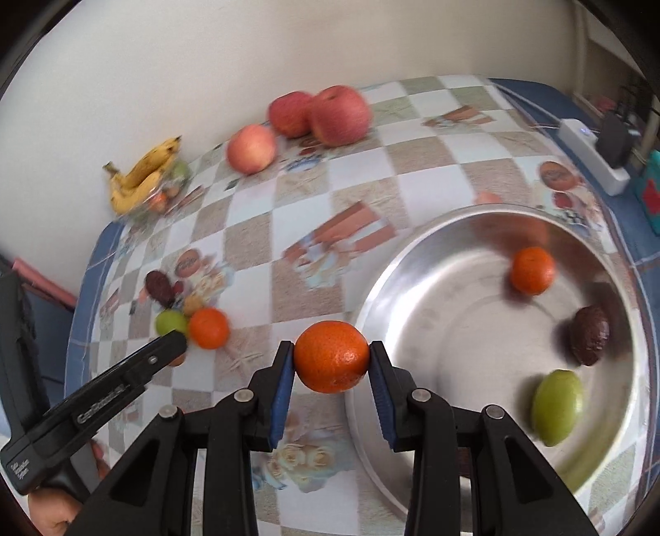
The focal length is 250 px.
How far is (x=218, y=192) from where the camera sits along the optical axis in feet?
1.08

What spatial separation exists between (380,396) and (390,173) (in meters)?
0.21

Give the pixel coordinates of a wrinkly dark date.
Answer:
(588, 336)

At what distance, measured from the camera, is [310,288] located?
21.4 centimetres

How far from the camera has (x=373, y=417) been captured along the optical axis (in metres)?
0.14

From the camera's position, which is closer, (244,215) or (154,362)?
(154,362)

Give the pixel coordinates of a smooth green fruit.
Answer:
[557, 407]

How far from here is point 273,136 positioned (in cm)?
29.5

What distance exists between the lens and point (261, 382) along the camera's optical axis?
0.278ft

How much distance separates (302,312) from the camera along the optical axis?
8.19 inches

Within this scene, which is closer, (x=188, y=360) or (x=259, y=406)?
(x=259, y=406)

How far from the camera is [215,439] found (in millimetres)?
54

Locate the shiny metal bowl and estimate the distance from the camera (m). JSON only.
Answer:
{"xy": [433, 289], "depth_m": 0.176}

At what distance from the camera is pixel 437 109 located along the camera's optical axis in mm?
264

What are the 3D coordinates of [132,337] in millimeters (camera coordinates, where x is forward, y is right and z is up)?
(281, -286, -79)

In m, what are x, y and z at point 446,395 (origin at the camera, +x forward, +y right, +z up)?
(0.146, 0.080, -0.076)

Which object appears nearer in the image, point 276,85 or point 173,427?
point 173,427

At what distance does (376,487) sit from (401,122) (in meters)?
0.39

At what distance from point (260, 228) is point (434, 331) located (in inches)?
7.81
